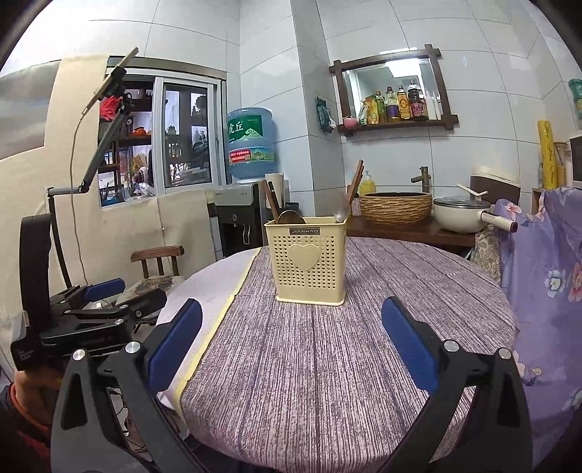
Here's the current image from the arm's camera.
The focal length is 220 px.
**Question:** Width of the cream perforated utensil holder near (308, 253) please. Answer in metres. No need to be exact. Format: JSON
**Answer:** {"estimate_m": 0.13}

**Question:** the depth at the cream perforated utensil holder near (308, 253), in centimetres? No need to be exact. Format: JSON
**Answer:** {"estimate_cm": 38}

